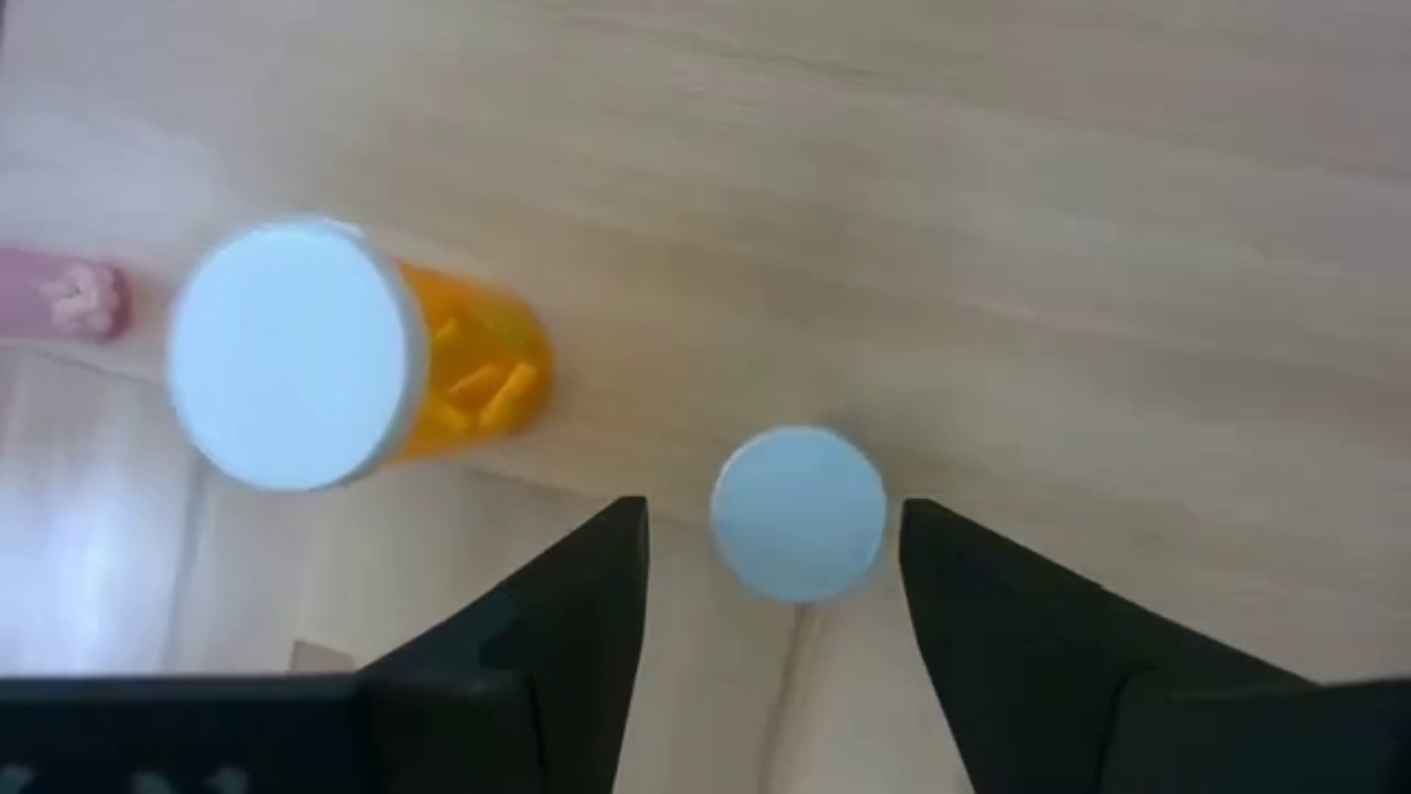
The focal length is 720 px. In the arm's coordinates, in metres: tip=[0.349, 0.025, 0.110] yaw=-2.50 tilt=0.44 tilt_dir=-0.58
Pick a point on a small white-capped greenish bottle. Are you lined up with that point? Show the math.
Small white-capped greenish bottle: pixel (799, 512)
Going straight down, the gripper lands at: (777, 528)
Offset right in the picture: about 0.005 m
Offset up in the picture: about 0.003 m
Picture right, in the arm's axes = (cos(yaw), sin(yaw)) = (cos(-2.50), sin(-2.50)) = (-0.801, -0.598)
Picture up, in the arm's axes = (-sin(yaw), cos(yaw)) = (0.598, -0.801)
Move = offset right * picture right + offset up * picture up = 0.005 * (-0.801, -0.598) + 0.003 * (0.598, -0.801) = (-0.002, -0.005) m
Target = tip + move = (0.349, 0.025) + (-0.002, -0.005) = (0.347, 0.020) m
Distance to move = sqrt((-0.002)^2 + (-0.005)^2) = 0.005 m
Lined up (within 0.02 m)? 0.005 < 0.02, so yes
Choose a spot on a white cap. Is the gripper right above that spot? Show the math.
White cap: pixel (300, 351)
Going straight down, the gripper lands at: (777, 528)
Offset right in the picture: about -0.074 m
Offset up in the picture: about 0.028 m
Picture right, in the arm's axes = (cos(yaw), sin(yaw)) = (cos(-2.50), sin(-2.50)) = (-0.801, -0.598)
Picture up, in the arm's axes = (-sin(yaw), cos(yaw)) = (0.598, -0.801)
Move = offset right * picture right + offset up * picture up = -0.074 * (-0.801, -0.598) + 0.028 * (0.598, -0.801) = (0.076, 0.022) m
Target = tip + move = (0.349, 0.025) + (0.076, 0.022) = (0.425, 0.047) m
Distance to move = sqrt(0.076^2 + 0.022^2) = 0.079 m
Lined up (within 0.02 m)? 0.079 >= 0.02, so no
